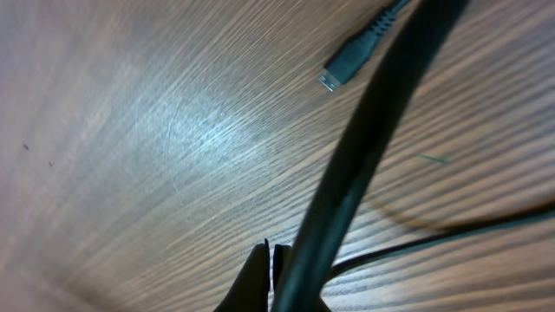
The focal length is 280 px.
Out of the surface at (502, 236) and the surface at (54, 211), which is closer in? the surface at (502, 236)
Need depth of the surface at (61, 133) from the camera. 265 millimetres
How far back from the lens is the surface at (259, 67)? 169 millimetres
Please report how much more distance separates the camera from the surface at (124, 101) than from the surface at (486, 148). 79 millimetres
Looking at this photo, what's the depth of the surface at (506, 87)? 129 millimetres
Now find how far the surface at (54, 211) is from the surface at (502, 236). 420 millimetres
